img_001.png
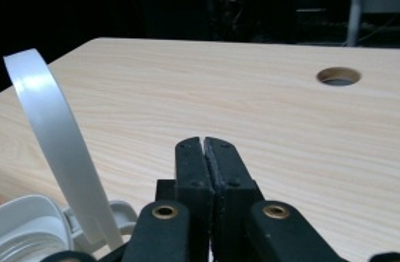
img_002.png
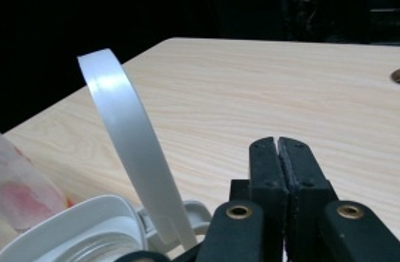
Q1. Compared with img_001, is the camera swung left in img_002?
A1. yes

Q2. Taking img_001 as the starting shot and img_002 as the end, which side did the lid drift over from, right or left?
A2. left

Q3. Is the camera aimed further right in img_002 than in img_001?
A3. no

